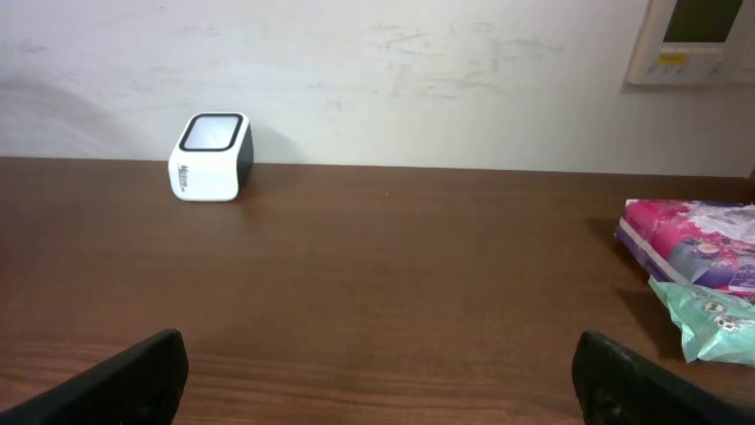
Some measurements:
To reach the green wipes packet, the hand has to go right.
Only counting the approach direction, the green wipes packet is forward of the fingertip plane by 6.2 in.
